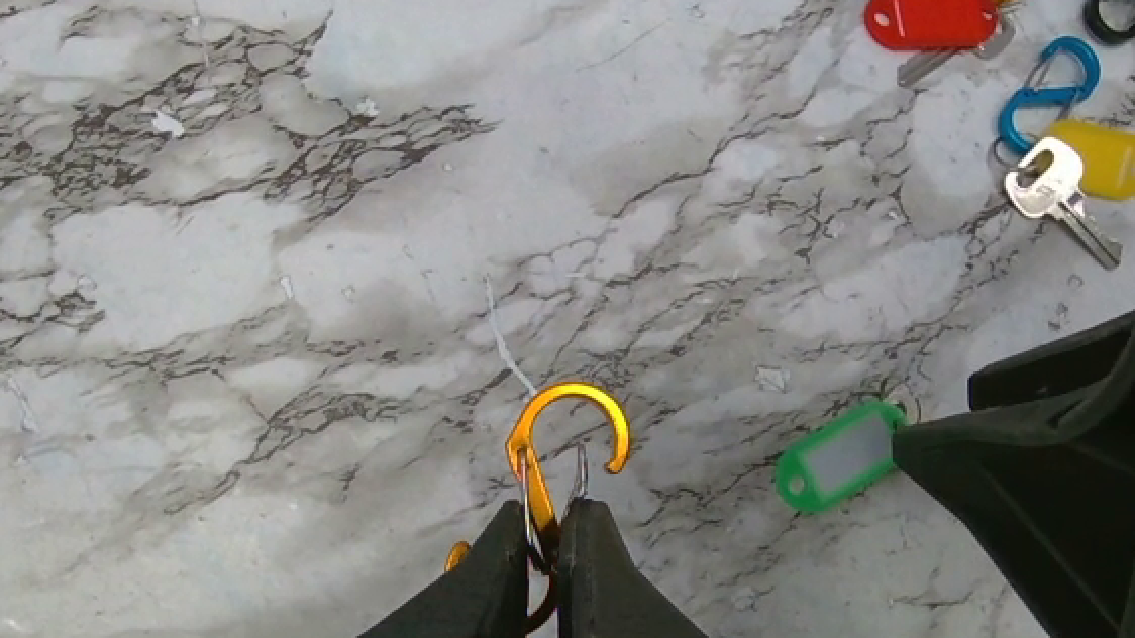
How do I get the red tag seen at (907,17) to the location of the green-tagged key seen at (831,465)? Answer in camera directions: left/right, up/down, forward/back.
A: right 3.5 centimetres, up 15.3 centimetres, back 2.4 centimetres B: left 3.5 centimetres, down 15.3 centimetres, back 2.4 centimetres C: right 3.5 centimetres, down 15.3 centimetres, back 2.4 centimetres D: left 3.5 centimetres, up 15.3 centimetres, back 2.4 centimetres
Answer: B
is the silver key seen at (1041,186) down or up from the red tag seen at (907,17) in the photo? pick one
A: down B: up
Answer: A
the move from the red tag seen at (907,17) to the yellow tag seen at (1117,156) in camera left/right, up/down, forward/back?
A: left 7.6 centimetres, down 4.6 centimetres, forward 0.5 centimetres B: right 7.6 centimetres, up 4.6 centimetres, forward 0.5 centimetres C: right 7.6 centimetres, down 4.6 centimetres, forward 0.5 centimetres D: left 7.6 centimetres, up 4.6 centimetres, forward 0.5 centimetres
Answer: C
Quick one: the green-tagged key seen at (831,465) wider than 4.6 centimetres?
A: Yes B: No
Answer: B
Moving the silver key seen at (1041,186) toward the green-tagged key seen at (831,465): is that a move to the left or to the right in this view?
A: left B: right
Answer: A
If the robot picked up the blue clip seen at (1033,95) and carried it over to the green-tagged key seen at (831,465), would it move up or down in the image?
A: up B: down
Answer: B
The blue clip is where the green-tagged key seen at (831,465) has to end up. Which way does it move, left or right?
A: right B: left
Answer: A
